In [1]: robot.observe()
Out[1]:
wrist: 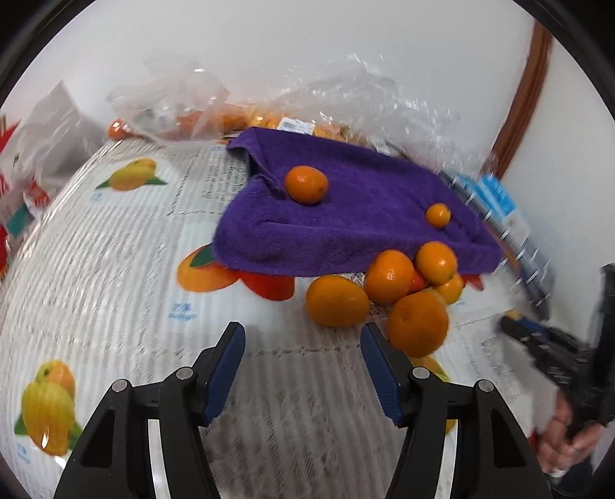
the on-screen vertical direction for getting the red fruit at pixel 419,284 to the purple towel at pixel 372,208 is up
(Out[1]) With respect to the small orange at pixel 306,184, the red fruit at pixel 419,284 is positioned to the right in the frame.
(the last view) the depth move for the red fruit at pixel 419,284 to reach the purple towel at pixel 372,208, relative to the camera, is farther
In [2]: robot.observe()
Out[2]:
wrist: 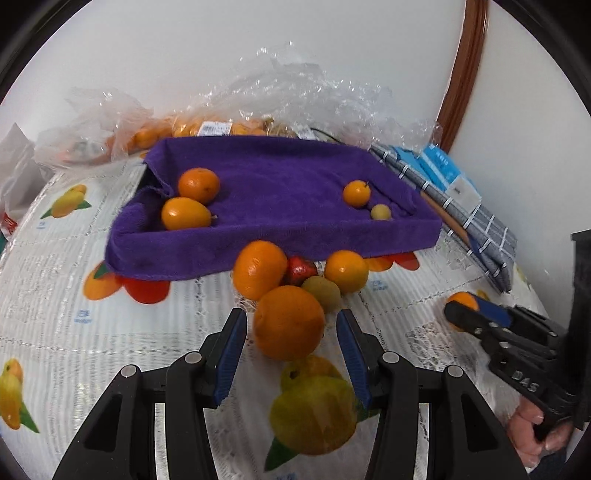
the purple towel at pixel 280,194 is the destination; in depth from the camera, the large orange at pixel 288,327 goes farther
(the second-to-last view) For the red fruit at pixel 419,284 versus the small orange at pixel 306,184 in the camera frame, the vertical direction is down.
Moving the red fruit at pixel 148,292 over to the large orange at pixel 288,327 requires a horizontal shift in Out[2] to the right.
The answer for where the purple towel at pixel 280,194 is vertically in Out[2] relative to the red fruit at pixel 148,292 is up.
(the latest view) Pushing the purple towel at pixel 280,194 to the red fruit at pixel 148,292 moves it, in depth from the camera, closer
